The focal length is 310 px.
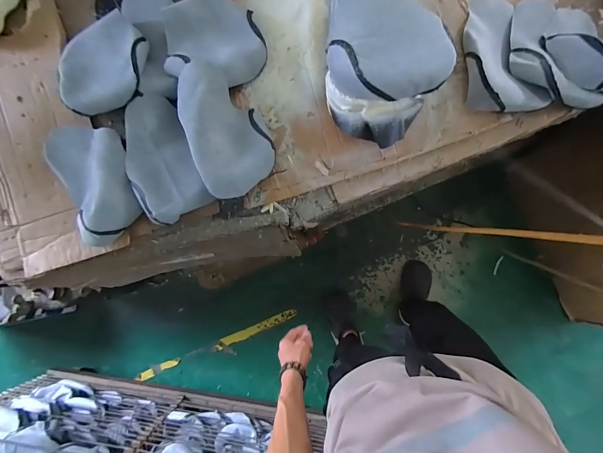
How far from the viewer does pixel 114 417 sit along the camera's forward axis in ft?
3.734

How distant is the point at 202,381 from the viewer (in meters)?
1.410

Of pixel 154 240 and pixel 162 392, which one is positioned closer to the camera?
pixel 154 240

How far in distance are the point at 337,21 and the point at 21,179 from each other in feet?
2.550

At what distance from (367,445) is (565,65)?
0.768m

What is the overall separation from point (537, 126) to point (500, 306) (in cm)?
88.9

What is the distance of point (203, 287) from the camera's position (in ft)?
4.753

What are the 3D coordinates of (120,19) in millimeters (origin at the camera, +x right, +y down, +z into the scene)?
(-414, -472, 717)

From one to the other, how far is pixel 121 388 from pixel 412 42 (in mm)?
1575

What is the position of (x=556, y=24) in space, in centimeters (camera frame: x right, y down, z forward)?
(56.4, -44.6, 69.4)

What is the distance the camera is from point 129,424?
1.112 meters

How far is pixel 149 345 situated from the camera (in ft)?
5.039

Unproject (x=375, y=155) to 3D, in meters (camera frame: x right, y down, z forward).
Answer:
(0.163, -0.156, 0.690)

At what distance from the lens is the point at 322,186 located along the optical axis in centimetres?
69.8

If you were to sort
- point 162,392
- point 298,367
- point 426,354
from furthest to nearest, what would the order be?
point 162,392 → point 298,367 → point 426,354

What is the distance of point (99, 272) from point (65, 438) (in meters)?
0.598

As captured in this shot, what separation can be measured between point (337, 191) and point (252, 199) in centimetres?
19.1

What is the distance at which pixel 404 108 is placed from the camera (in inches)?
24.75

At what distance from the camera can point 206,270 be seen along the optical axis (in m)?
1.449

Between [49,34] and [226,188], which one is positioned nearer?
[226,188]

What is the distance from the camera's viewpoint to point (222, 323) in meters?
1.486

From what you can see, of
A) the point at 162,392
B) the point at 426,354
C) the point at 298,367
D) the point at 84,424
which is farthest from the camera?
the point at 162,392

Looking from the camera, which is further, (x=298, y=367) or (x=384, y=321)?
(x=384, y=321)
